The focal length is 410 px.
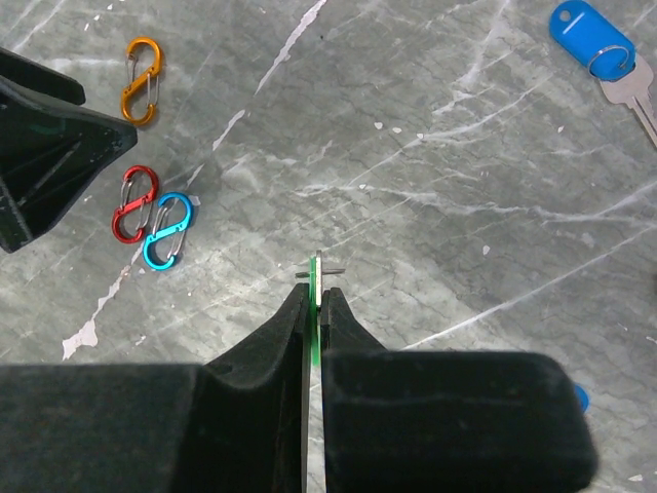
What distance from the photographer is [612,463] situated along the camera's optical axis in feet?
0.770

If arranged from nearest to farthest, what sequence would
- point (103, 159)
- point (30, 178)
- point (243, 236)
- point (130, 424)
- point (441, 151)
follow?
point (130, 424)
point (30, 178)
point (103, 159)
point (441, 151)
point (243, 236)

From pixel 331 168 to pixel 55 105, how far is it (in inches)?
5.28

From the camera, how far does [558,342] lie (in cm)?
23.0

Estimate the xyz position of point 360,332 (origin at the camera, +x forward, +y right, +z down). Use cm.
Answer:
(9.6, 0.6, 2.1)

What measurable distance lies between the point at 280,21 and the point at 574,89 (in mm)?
166

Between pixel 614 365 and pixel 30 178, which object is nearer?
pixel 30 178

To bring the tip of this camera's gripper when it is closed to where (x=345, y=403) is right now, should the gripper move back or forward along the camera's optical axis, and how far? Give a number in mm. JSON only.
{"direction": "back", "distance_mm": 118}

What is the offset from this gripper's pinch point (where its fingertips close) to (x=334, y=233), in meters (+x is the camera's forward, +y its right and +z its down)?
(0.092, 0.002, -0.023)

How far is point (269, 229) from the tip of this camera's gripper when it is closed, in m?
0.107

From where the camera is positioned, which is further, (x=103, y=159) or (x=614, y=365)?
(x=614, y=365)

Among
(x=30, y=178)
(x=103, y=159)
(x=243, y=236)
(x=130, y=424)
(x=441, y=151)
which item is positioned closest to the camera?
(x=130, y=424)

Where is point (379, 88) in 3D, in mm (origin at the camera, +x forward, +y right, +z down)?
(227, 24, -87)

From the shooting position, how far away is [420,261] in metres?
0.236

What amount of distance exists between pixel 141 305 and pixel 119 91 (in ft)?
0.449

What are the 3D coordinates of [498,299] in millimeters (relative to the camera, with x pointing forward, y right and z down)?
(232, 93, 32)

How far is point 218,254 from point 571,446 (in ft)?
0.795

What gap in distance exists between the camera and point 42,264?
27.4cm

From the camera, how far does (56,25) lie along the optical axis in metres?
0.250

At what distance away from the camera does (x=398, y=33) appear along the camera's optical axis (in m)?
0.221

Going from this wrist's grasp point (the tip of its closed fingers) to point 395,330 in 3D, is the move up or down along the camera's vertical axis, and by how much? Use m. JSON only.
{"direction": "down", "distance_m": 0.035}

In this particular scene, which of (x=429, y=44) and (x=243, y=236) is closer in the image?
(x=429, y=44)

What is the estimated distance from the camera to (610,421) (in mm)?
232

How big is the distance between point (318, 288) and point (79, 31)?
242 millimetres

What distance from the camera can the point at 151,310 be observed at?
0.872 ft

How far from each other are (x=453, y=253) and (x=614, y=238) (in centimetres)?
8.6

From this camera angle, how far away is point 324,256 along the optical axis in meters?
0.244
